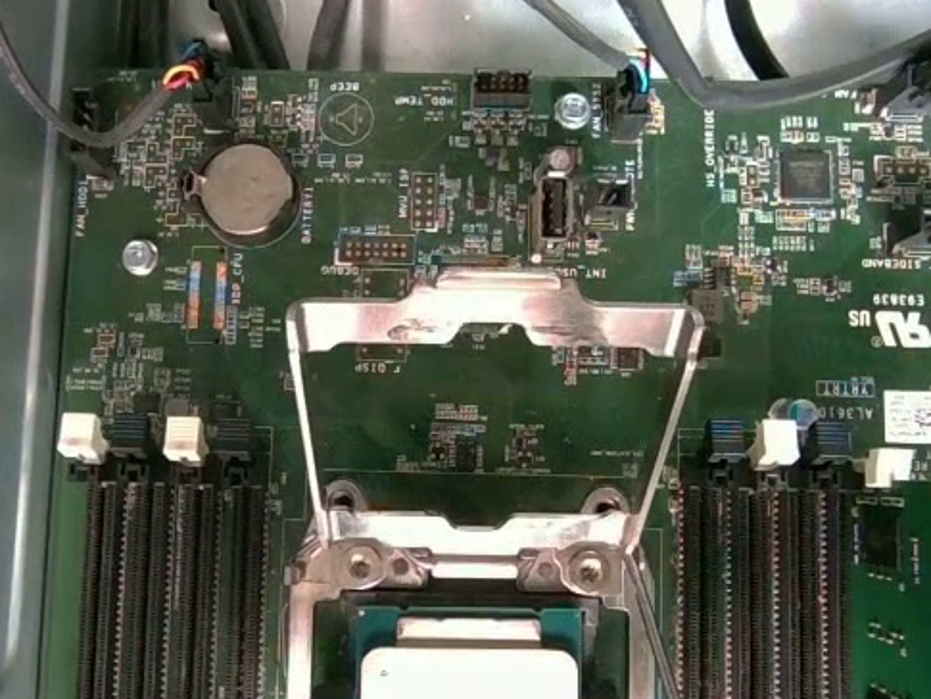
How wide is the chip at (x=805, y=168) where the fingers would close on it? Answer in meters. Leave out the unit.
0.011
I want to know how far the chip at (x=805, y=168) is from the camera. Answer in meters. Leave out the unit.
0.167
